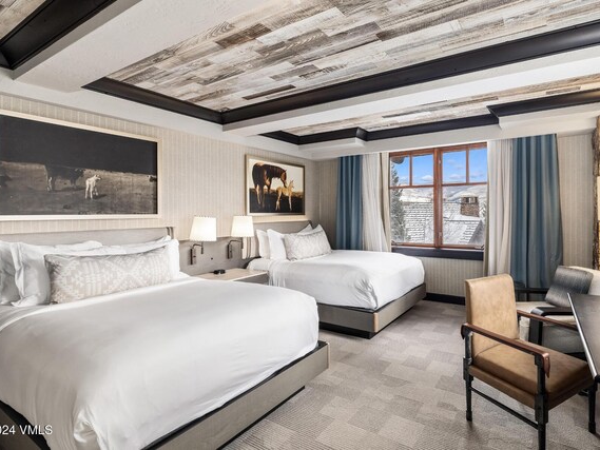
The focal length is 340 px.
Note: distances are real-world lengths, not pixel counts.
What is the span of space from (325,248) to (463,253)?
2.07 metres

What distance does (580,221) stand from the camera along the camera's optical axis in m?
4.16

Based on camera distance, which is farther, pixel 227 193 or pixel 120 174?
pixel 227 193

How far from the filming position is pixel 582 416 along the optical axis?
226 cm

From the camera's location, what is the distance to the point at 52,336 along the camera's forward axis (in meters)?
1.81

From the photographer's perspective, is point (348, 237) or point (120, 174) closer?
point (120, 174)

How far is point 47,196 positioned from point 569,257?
226 inches

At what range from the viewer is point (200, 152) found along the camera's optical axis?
422 cm

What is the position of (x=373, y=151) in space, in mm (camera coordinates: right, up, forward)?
(1184, 1179, 5423)

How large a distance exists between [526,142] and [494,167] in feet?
1.56

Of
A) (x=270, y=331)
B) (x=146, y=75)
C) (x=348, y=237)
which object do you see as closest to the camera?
(x=270, y=331)

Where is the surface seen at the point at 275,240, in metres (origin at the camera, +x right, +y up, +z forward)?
(-0.34, -0.22, 4.87)

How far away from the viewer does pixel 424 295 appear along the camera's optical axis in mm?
5012

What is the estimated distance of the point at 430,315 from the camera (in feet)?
15.1

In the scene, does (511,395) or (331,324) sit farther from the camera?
(331,324)

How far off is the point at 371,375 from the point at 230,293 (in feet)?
4.65

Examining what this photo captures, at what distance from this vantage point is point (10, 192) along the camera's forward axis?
277 centimetres

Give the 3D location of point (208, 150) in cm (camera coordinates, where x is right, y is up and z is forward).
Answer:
(-114, 93, 431)

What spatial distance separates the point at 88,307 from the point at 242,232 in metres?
2.18

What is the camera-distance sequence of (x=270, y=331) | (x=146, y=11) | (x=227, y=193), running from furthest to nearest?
(x=227, y=193), (x=270, y=331), (x=146, y=11)

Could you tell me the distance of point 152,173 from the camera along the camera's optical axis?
371cm

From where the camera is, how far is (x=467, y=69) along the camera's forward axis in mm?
2660

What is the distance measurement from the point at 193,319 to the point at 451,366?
2.37 metres
